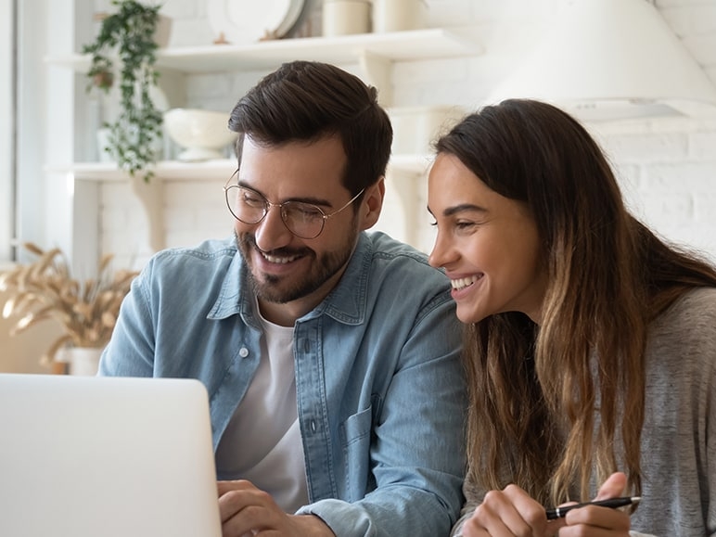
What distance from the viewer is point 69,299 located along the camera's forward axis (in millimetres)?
3067

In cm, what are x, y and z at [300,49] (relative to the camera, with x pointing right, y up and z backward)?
(-15, 58, -308)

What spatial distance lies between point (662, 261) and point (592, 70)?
1.13 metres

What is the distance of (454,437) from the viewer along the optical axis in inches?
60.8

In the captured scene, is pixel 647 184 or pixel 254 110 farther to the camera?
pixel 647 184

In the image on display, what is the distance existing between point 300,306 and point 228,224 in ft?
5.63

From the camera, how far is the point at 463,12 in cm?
312

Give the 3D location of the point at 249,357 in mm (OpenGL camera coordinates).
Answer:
(-159, -130, -1698)

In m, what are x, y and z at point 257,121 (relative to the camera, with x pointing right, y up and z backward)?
(-0.14, 0.20, -1.60)

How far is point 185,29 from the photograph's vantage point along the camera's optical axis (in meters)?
3.45

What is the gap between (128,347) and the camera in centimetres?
175

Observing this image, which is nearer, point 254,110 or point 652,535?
point 652,535

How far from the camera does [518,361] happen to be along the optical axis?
154cm

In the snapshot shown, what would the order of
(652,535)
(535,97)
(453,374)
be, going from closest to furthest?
(652,535), (453,374), (535,97)

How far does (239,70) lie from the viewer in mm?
3350

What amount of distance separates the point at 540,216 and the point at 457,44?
64.9 inches

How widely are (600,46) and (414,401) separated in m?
1.27

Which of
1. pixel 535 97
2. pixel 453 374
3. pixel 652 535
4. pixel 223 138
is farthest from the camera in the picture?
pixel 223 138

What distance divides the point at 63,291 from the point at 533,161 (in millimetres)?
1951

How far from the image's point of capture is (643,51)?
255 cm

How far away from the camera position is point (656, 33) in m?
2.59

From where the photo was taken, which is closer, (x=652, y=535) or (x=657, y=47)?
(x=652, y=535)

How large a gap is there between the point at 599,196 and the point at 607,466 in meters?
0.32
